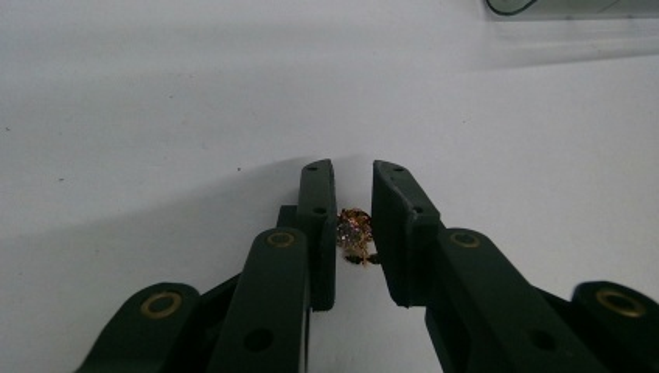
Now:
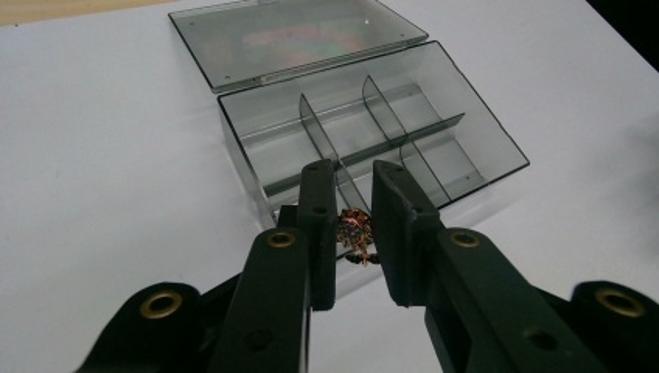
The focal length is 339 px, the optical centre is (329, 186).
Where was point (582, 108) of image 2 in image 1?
out of view
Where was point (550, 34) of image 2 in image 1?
out of view
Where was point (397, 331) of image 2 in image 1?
[590, 125]
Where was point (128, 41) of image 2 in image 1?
out of view
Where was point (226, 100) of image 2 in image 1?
out of view
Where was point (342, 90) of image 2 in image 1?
out of view
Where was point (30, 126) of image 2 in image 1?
out of view
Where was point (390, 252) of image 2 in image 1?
on the gripper
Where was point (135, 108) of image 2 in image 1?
out of view
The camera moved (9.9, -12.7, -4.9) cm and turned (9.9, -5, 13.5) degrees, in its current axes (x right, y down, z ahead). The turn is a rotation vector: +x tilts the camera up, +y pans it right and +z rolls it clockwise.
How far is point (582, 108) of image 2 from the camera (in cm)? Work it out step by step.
In image 1: out of view, so can't triangulate
Estimated depth: about 34.3 cm
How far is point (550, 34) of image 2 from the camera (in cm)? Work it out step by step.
In image 1: out of view, so can't triangulate
Estimated depth: about 38.4 cm
